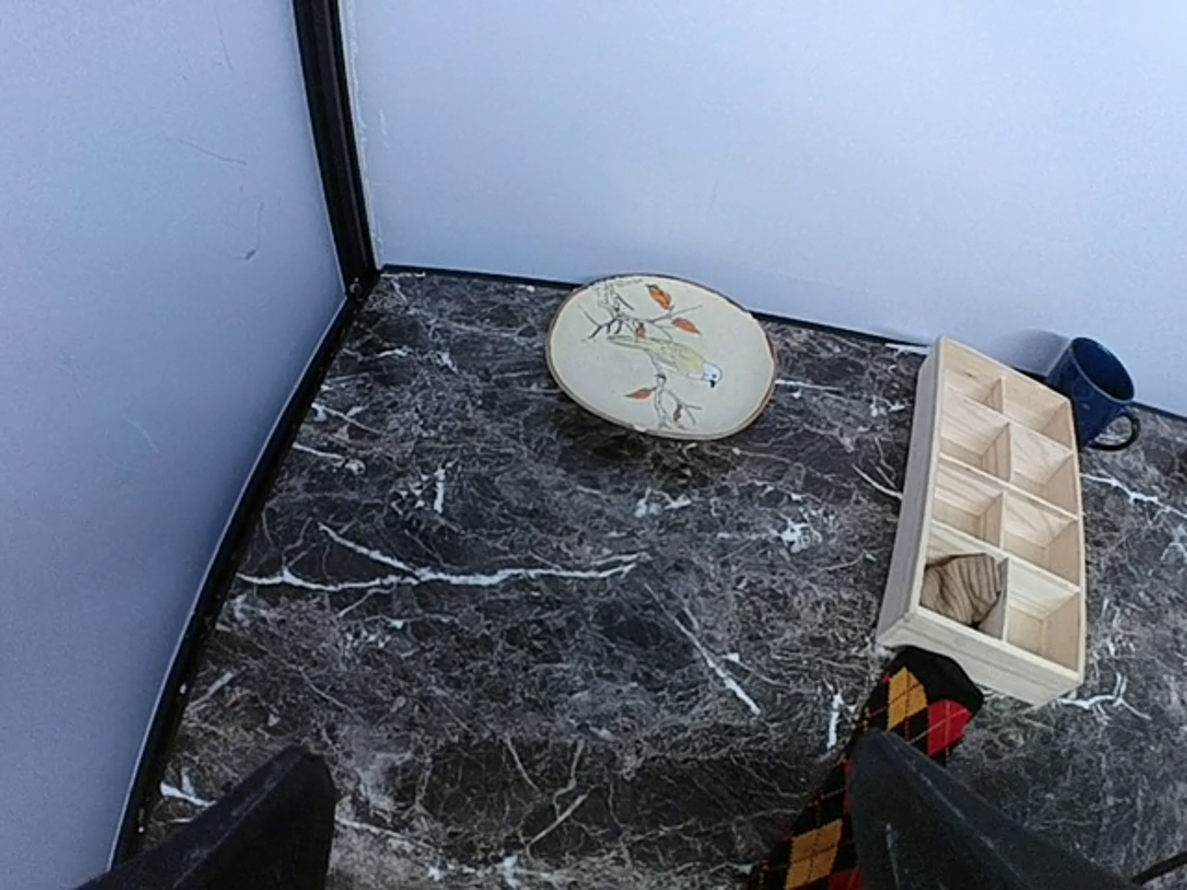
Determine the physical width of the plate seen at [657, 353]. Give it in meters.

0.195 m

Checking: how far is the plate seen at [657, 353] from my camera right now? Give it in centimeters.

55.0 cm

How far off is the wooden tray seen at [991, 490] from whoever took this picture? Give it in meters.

0.448 m

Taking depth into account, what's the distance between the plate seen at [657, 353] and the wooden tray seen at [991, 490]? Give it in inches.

12.3 in

